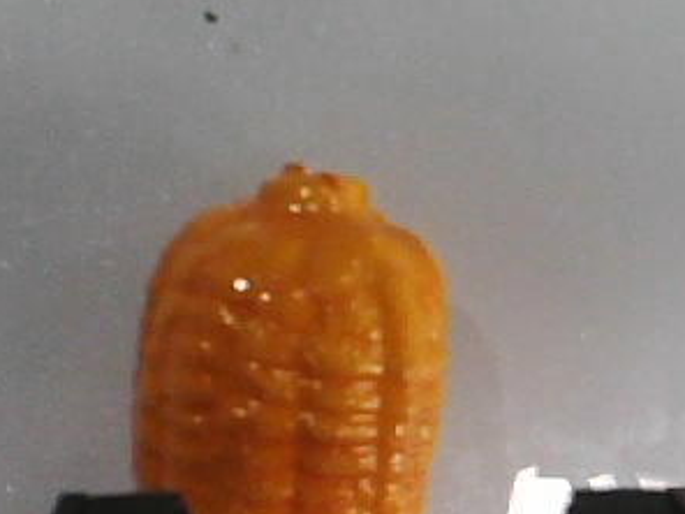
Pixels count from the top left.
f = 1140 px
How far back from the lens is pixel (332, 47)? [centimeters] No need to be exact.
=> Around 18 centimetres.
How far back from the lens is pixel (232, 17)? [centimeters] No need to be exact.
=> Around 19 centimetres.
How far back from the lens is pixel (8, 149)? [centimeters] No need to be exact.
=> Around 19 centimetres.
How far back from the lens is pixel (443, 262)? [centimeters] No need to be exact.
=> Around 19 centimetres.
